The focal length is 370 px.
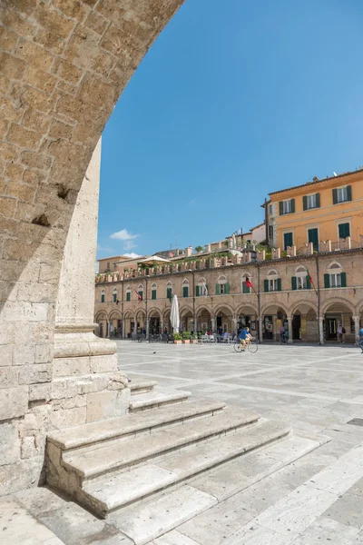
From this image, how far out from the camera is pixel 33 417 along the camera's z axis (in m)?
3.86

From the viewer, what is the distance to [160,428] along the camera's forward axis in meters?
4.43

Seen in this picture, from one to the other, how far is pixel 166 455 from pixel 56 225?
269 centimetres

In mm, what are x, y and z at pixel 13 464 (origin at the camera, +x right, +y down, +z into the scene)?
(-1648, 1879, 3627)

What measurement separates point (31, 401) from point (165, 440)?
149 centimetres

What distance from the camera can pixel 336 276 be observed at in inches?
1161

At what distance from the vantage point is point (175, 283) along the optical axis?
4044 centimetres

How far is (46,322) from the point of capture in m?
4.04

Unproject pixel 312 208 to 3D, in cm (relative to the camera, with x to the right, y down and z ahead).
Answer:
(1209, -590, 3416)

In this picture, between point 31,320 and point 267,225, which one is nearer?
point 31,320

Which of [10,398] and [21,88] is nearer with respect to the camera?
[21,88]

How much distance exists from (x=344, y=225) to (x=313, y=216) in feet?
9.84

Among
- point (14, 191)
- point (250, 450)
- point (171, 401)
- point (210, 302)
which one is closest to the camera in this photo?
point (14, 191)

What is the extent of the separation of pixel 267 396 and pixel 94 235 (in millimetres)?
5200

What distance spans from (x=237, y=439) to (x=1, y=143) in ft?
13.3

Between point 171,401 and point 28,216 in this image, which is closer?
point 28,216

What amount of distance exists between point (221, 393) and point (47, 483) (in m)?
5.05

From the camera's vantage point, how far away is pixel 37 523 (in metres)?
2.98

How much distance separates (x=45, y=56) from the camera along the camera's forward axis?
115 inches

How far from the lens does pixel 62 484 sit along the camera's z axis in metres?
3.56

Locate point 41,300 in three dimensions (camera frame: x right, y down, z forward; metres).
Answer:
(-1.51, 0.30, 3.99)

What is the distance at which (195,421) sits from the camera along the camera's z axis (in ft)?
15.8

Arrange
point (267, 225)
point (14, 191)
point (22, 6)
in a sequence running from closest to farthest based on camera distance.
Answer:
point (22, 6)
point (14, 191)
point (267, 225)
